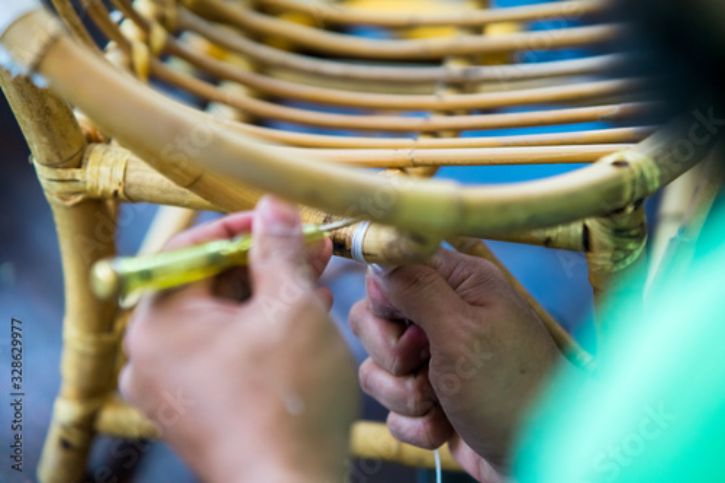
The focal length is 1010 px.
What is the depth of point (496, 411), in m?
0.782
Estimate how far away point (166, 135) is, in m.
0.572
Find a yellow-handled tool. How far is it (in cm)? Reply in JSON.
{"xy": [181, 263], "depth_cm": 60.4}
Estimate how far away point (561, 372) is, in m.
0.805
